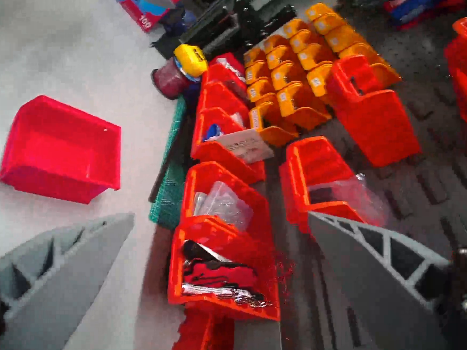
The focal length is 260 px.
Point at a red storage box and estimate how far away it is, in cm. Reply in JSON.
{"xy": [61, 153], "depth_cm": 37.7}
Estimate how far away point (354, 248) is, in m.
0.078
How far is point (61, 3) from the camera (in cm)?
52.0
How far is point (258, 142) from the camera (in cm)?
50.0
